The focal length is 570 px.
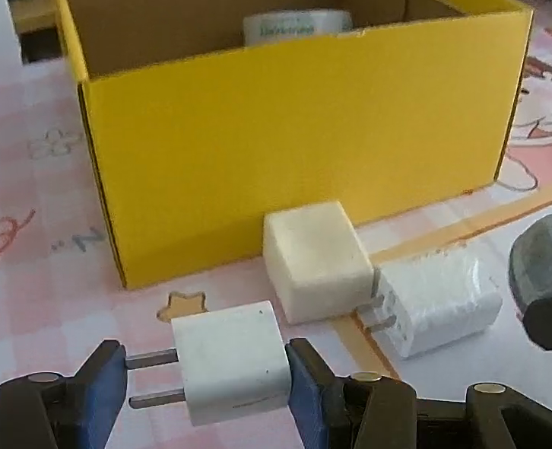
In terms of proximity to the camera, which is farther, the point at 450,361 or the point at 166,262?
the point at 166,262

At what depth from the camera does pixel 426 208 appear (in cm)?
32.9

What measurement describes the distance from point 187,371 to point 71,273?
178mm

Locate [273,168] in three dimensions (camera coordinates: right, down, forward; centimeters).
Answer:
(-0.1, -2.6, 26.4)

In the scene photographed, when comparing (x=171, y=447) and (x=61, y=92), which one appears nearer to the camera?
(x=171, y=447)

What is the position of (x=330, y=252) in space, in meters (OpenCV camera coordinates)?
(0.025, 0.013, 0.263)

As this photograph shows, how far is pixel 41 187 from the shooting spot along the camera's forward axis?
34.2cm

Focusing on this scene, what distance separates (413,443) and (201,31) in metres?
0.40

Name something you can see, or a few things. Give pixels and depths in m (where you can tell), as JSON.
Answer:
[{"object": "white two-prong charger", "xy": [231, 362], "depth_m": 0.135}, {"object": "open yellow cardboard box", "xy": [284, 122], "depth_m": 0.249}, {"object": "white tape roll", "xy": [296, 26]}]

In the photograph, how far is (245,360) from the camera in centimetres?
13.5

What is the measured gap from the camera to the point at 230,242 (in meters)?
0.28

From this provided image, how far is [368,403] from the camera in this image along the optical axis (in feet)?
0.31

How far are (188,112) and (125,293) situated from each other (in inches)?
4.09

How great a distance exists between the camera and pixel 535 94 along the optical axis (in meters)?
0.45

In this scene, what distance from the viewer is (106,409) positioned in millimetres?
105

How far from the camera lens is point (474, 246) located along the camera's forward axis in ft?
1.00

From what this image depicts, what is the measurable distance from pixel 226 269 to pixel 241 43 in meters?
0.23

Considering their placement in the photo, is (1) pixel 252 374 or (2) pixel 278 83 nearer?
(1) pixel 252 374
